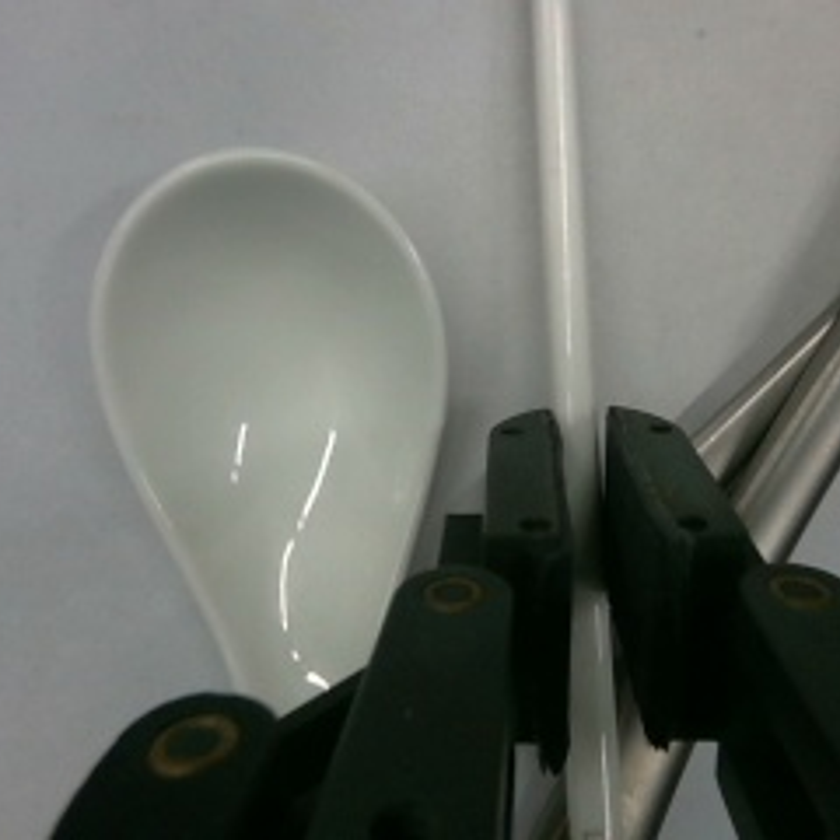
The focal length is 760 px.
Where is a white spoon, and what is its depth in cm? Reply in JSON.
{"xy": [267, 337], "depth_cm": 10.7}
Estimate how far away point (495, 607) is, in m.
0.063
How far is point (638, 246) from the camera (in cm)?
11.9
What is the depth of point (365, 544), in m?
0.108
